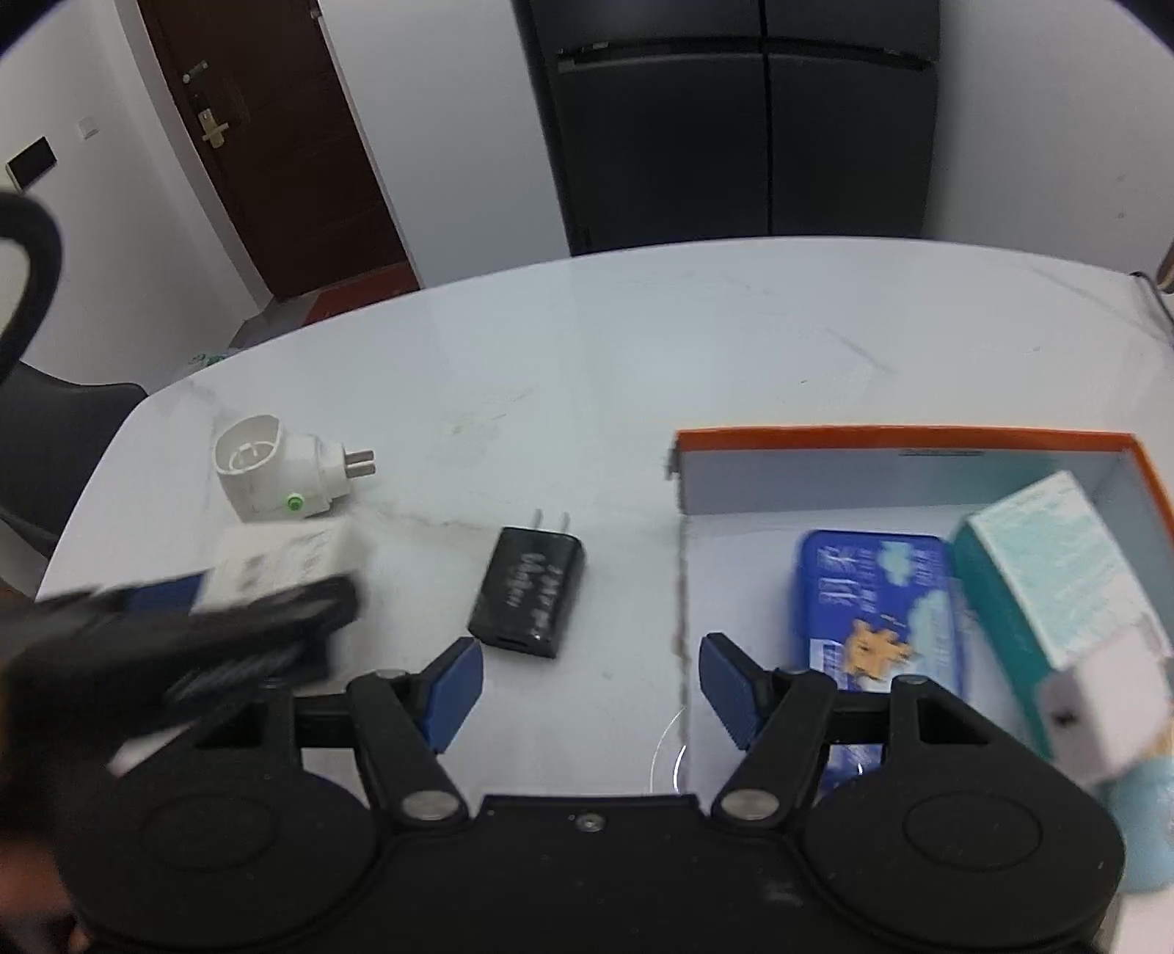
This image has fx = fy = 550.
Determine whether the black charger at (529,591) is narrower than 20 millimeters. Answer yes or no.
No
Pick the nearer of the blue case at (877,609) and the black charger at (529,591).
The blue case
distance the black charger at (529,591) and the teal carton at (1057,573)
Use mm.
204 millimeters
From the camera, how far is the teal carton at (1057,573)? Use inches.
5.9 inches
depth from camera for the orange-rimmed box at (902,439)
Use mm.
183 millimeters
